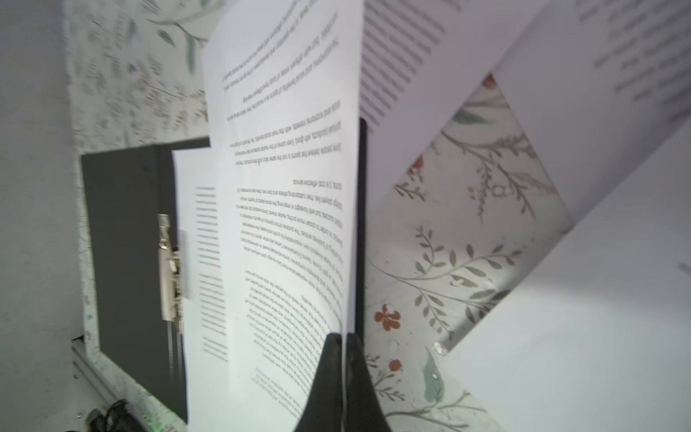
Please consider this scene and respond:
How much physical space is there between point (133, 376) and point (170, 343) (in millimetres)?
137

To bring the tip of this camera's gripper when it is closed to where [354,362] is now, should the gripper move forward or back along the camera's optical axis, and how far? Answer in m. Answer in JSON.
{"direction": "back", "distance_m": 0.019}

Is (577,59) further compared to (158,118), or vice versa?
(158,118)

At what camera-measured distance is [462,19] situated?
0.124 meters

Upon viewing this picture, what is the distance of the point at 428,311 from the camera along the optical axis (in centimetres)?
14.4

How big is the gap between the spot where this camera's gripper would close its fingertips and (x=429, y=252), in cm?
7.4

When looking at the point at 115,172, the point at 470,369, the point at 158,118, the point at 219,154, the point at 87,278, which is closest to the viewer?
the point at 470,369

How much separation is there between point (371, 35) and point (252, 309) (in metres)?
0.203

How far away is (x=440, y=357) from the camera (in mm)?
142

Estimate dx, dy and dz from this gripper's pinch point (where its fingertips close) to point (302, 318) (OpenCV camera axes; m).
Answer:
(-0.025, 0.014, 0.058)

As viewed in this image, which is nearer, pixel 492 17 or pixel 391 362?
pixel 492 17

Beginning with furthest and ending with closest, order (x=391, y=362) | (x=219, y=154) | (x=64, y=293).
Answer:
1. (x=64, y=293)
2. (x=219, y=154)
3. (x=391, y=362)

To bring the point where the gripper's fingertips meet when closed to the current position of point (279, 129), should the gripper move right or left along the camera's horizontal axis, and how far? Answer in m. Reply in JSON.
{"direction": "left", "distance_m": 0.036}

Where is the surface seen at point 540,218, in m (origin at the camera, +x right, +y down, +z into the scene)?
(0.094, 0.004, 0.115)

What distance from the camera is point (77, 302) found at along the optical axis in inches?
19.16

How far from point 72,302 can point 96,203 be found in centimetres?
27.5

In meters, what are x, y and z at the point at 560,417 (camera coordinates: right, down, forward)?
(0.105, 0.095, 0.117)

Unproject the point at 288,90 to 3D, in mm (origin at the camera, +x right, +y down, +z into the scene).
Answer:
(-30, -61, 131)

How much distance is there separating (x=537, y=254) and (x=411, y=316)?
7.4 cm

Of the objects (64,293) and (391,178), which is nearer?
(391,178)

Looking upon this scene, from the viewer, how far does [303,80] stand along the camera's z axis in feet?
0.404

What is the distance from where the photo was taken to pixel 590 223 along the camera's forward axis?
4.19 inches

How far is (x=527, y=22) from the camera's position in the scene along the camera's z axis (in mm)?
111

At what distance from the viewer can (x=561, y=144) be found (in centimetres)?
10.9

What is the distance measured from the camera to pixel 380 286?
157 mm

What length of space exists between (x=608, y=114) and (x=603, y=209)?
3.8 centimetres

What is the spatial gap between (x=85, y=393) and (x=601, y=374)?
0.771 meters
